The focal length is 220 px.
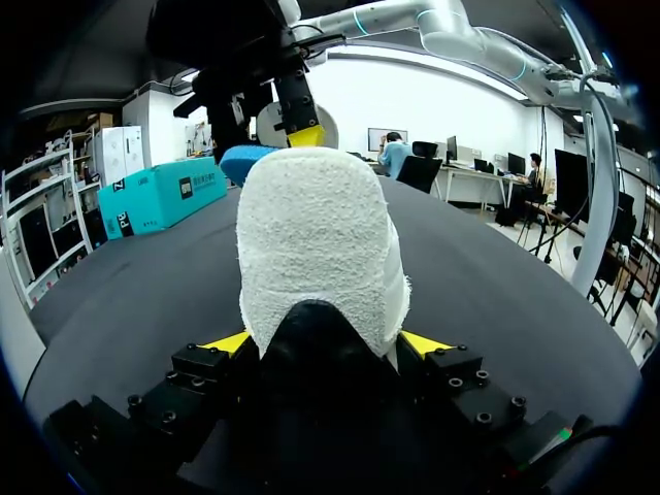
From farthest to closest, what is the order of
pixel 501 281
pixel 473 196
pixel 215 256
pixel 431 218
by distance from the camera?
pixel 473 196
pixel 431 218
pixel 215 256
pixel 501 281

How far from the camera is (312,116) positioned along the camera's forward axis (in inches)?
4.60

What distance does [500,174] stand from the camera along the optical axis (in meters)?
2.62

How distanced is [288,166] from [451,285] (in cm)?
18.5

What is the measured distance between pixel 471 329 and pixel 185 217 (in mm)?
624

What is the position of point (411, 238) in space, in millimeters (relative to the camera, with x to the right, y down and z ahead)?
(117, -20, 289)

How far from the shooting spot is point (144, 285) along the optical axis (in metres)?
0.20

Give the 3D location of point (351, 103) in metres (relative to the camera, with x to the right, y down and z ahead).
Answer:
(0.336, -2.190, 2.643)

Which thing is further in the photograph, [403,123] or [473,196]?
[473,196]

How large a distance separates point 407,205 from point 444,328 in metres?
0.37

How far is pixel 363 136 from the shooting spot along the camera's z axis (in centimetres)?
285.5

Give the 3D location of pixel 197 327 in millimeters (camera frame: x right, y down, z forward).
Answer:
(-106, 61, 147)

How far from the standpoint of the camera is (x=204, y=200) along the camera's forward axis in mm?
590

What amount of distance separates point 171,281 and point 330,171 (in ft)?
0.79

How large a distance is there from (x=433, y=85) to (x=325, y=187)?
398.9 centimetres

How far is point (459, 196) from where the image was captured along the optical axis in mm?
3241

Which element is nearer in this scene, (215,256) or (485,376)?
(485,376)

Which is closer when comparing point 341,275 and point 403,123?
point 341,275

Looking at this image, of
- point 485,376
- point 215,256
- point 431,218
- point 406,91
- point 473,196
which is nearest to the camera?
point 485,376

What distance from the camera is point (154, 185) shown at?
35.6 cm

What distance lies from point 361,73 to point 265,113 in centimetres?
350.9

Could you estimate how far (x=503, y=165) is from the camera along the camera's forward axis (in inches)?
114.30

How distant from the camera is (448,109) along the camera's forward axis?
2611 mm
